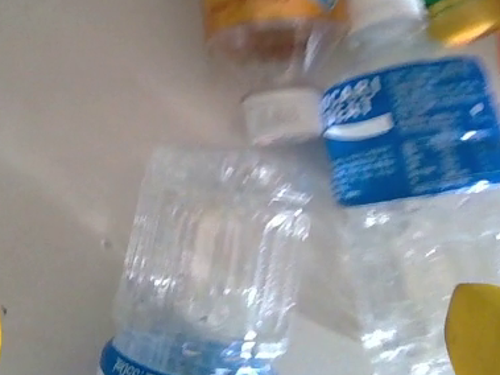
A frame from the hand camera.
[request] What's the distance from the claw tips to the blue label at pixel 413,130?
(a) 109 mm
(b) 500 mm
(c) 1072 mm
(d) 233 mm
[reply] a
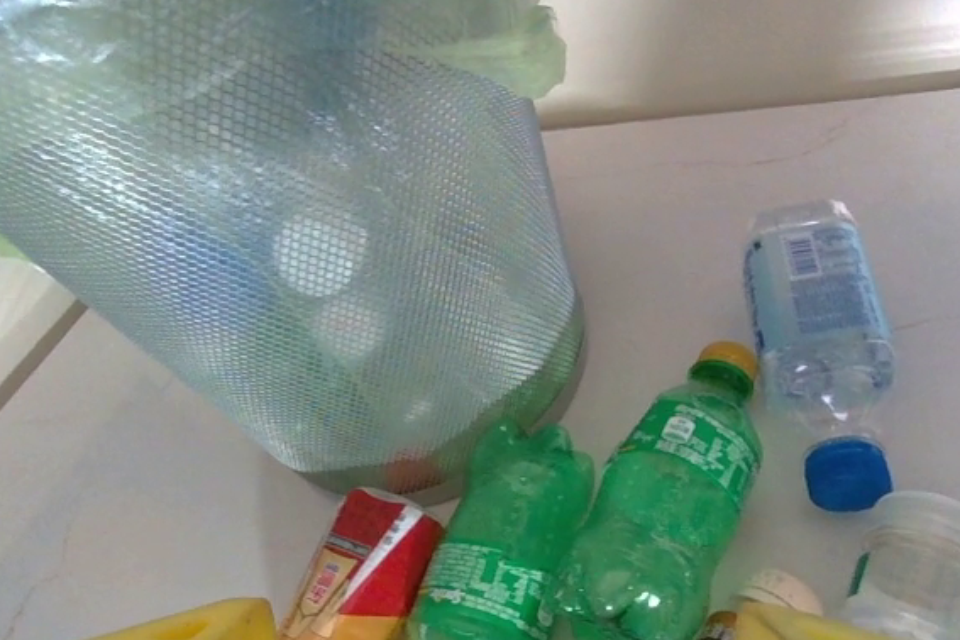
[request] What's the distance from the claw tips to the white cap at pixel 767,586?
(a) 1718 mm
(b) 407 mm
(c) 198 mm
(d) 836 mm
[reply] c
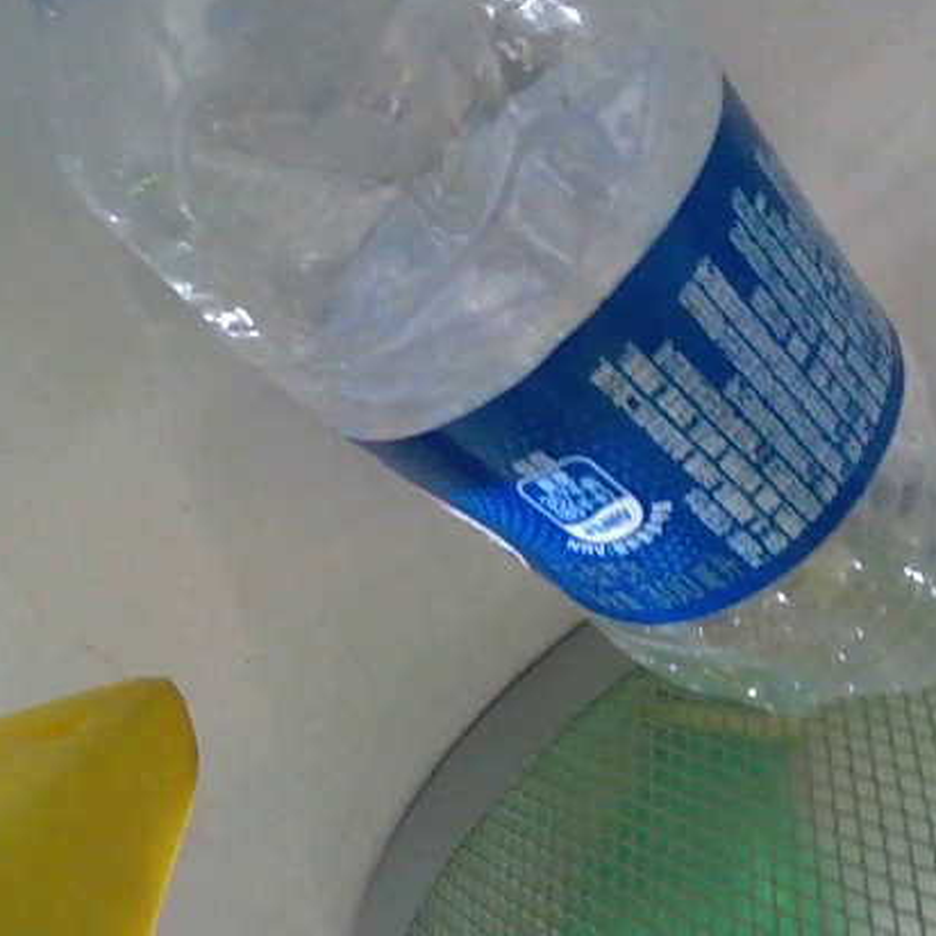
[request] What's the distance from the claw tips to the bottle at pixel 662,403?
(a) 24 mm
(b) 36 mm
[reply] b
